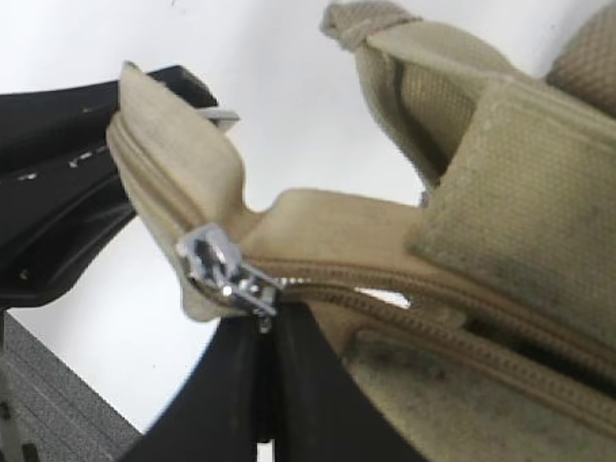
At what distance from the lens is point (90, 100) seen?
167mm

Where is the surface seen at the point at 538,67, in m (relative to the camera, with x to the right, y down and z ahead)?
(0.100, -0.072, 0.296)

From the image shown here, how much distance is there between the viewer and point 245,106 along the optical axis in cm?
37.2

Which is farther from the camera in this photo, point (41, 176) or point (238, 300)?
point (41, 176)

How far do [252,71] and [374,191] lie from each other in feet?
0.32

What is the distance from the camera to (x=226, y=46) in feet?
1.22

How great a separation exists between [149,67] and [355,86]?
14.0 cm

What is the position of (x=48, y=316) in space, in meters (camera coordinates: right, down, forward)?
(-0.191, 0.063, 0.481)

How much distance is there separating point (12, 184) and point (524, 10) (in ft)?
0.75

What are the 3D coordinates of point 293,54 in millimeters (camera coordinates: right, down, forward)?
(-8, -94, 353)

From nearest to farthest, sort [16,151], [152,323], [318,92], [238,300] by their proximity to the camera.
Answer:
[238,300] → [16,151] → [318,92] → [152,323]

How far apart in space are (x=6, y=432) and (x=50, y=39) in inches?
12.83

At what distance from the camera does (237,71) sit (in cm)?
37.1

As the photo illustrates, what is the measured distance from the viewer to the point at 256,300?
111mm

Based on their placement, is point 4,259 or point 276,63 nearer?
point 4,259

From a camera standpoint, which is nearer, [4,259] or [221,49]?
[4,259]

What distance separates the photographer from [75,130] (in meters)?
0.17

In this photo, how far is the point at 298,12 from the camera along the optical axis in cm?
34.8

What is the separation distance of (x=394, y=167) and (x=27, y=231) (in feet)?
0.67

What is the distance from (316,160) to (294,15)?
0.253 ft

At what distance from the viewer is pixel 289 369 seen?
93 mm

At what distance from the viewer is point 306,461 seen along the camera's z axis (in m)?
0.07

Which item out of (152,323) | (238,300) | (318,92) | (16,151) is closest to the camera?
(238,300)
